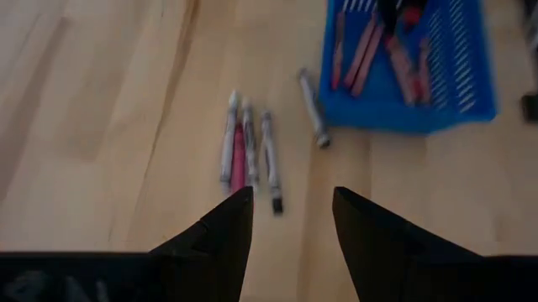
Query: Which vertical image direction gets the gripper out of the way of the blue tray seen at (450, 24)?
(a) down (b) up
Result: a
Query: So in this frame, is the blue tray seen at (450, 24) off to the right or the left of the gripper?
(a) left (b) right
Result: b
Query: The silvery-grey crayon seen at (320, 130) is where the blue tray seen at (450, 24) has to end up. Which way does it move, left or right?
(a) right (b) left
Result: b
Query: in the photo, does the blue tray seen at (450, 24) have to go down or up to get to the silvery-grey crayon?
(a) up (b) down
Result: b
